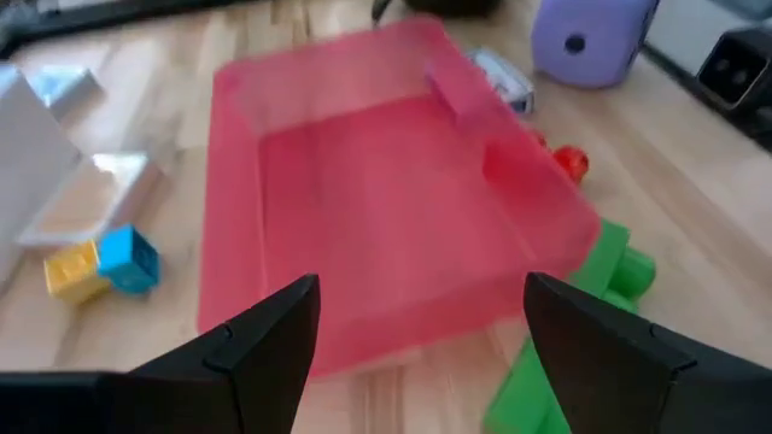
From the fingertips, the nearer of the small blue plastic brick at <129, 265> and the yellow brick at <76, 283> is the small blue plastic brick.
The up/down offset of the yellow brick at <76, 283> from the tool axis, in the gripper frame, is 6.7 cm down.
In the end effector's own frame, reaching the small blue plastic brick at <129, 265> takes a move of 17.3 cm to the left, 5.4 cm down and 12.0 cm forward.
